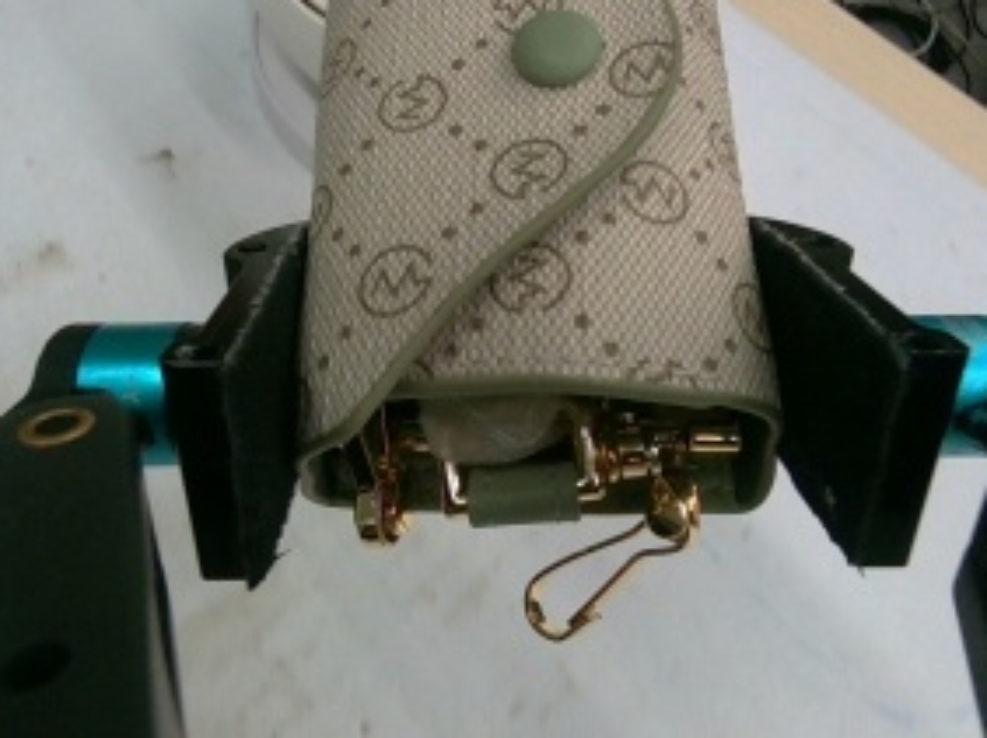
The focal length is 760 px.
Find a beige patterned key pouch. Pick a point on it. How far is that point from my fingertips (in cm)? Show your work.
Where the fingertips would meet: at (528, 361), depth ≈ 11.2 cm
Beige patterned key pouch: at (533, 348), depth ≈ 8.9 cm
Forward = object depth − fingertip depth = 8.9 − 11.2 = -2.3 cm
Right of the fingertips ≈ -0.1 cm
Down from the fingertips ≈ -0.3 cm
Straight-line distance = √(forward² + right² + down²) = √((-2.3)² + (-0.1)² + (-0.3)²) = 2.3 cm
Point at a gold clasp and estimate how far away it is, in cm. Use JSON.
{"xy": [673, 519], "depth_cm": 9.5}
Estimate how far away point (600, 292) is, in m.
0.09
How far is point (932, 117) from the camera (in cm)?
35.5
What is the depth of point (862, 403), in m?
0.08
